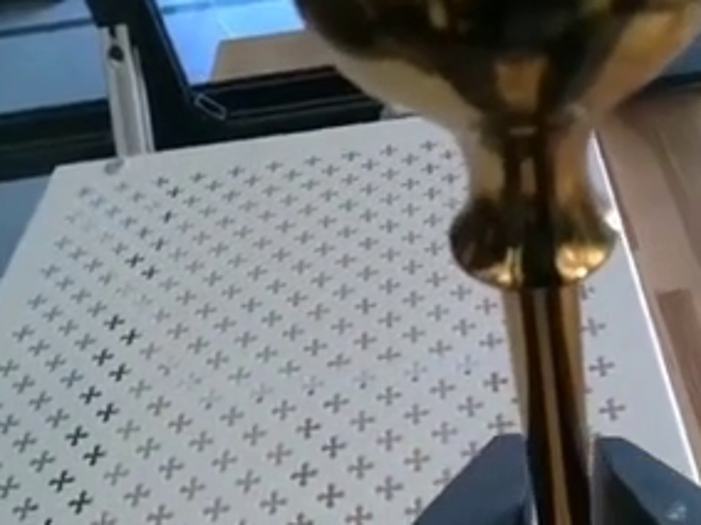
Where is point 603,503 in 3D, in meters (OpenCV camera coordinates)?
(0.031, 0.029, 0.093)

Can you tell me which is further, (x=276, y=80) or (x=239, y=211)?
(x=276, y=80)

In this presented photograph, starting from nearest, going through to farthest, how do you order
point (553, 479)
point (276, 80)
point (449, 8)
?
point (449, 8) → point (553, 479) → point (276, 80)

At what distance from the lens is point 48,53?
2.861 m

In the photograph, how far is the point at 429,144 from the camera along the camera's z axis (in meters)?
0.339

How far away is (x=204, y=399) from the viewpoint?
26.0cm

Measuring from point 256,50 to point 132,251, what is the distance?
1.558ft

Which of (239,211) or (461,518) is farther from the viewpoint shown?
(239,211)

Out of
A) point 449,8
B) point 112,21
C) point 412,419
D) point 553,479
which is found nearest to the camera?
point 449,8

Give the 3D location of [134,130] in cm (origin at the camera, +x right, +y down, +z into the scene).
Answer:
(-14.4, -8.9, 59.9)

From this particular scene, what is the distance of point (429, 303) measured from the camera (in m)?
0.268

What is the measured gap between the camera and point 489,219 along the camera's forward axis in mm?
76

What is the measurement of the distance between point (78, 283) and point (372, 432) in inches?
5.52

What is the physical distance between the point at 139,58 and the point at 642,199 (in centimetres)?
36.5

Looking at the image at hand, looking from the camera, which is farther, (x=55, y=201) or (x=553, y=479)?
(x=55, y=201)

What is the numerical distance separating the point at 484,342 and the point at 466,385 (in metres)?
0.017

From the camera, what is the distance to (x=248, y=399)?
0.255 meters

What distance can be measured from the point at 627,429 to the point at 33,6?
3.430m

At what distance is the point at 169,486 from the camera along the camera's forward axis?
23.8cm

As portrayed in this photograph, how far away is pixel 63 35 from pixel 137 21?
2.566 meters

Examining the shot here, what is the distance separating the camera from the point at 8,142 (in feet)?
2.343

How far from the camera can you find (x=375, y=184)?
1.064ft

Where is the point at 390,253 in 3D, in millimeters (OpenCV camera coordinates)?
(15, -3, 293)
